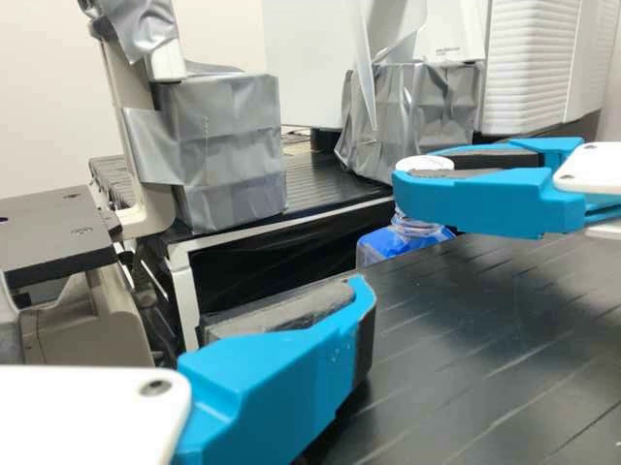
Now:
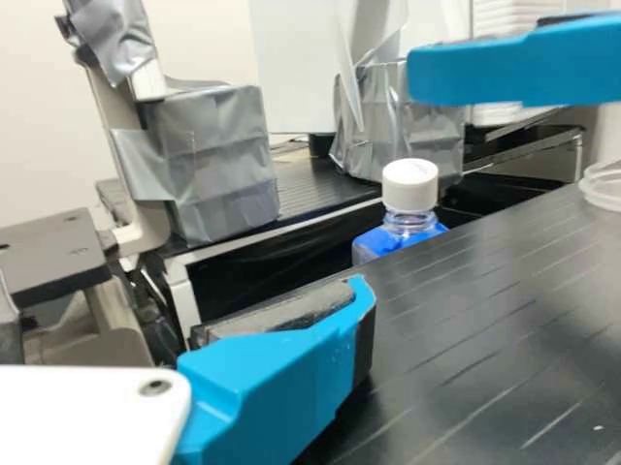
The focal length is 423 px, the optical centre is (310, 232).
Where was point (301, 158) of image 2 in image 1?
[302, 151]
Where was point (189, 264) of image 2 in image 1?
[192, 251]
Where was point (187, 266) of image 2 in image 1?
[190, 253]
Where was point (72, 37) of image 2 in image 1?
[90, 8]
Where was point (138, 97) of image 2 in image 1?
[155, 76]
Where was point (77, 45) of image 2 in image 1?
[95, 17]
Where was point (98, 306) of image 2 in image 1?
[99, 289]
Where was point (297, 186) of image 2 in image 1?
[300, 180]
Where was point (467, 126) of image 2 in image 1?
[474, 133]
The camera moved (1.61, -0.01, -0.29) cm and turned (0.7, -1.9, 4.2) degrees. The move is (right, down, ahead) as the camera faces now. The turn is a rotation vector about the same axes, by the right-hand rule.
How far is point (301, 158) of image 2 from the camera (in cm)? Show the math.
Match in image 1: (302, 151)
Lens distortion: small
Without the rotation = (302, 151) rotated by (-0.7, 1.9, -4.2) degrees = (310, 157)
Disparity in x = 310 - 301 = 9 px, too small to triangulate
Estimated depth ≈ 68.2 cm
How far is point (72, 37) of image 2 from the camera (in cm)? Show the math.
Match in image 1: (90, 8)
Lens distortion: small
Without the rotation = (90, 8) rotated by (-0.7, 1.9, -4.2) degrees = (94, 34)
Disparity in x = 94 - 72 = 22 px
Pixels from centre = 94 - 310 = -216 px
Depth = (focal length × move right - pixels from centre × move ahead) / disparity = (423 × 1.61 - (-216) × (-0.29)) / 22 = (681.03 - 62.64) / 22 = 618.39 / 22 = 28.1 cm
